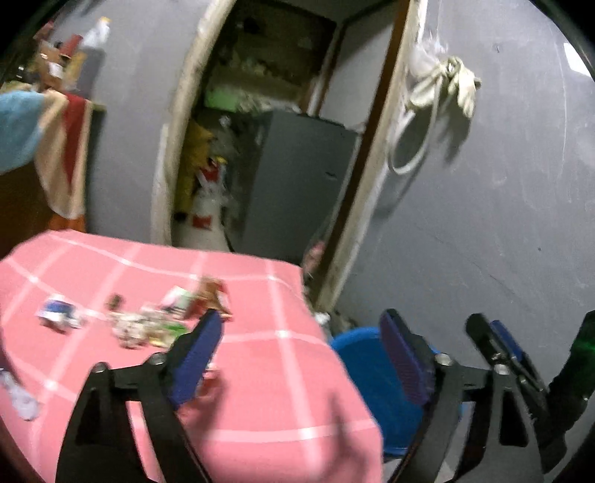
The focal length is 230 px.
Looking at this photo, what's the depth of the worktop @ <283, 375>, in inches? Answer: 6.8 inches
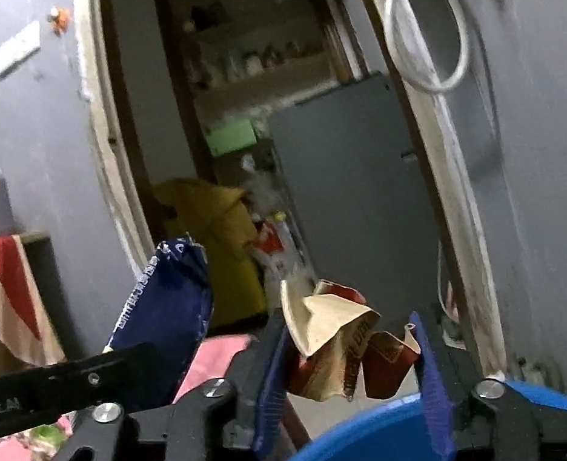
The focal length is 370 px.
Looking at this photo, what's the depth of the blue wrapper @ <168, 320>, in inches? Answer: 7.1 inches
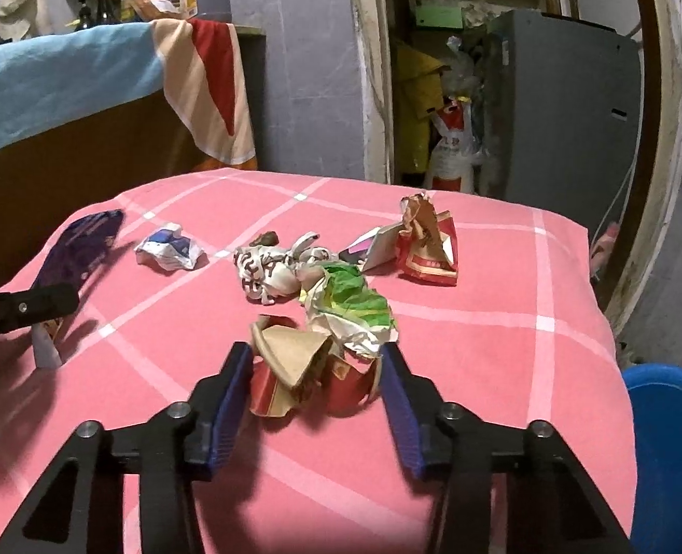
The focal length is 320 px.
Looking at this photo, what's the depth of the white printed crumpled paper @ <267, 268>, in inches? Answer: 6.7 inches
